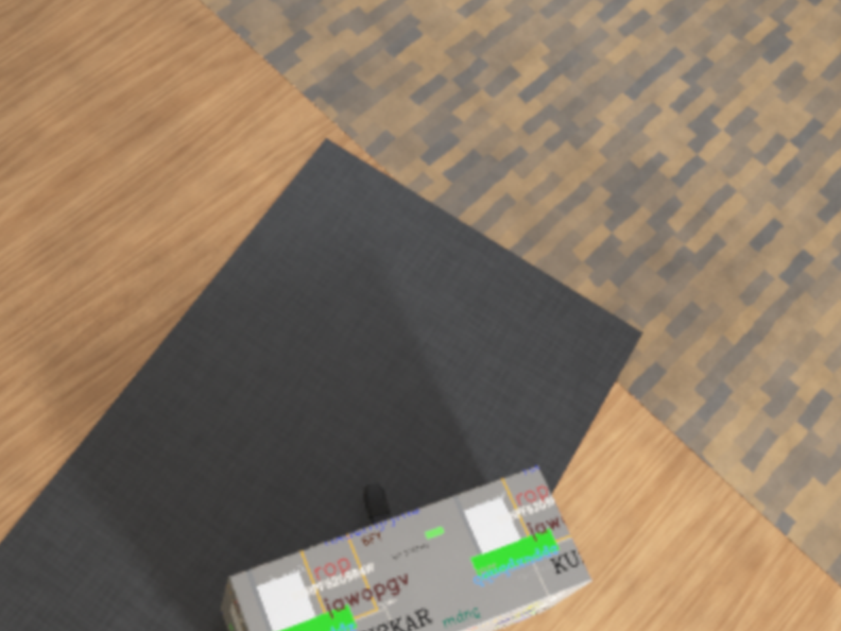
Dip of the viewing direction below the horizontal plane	62°
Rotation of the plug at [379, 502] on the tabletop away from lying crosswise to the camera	74°
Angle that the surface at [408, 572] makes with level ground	0°
